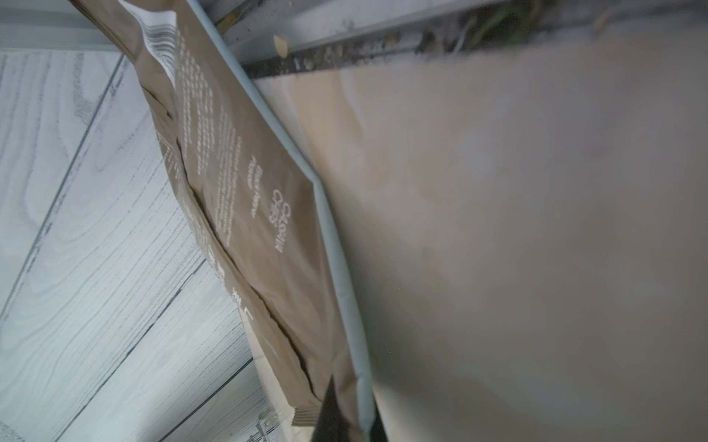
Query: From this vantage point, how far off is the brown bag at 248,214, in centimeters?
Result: 10.9cm
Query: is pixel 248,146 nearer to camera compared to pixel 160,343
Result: yes
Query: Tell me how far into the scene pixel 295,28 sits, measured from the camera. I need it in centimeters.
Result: 6.6cm
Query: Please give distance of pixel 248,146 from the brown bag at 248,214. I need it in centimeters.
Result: 3.0cm
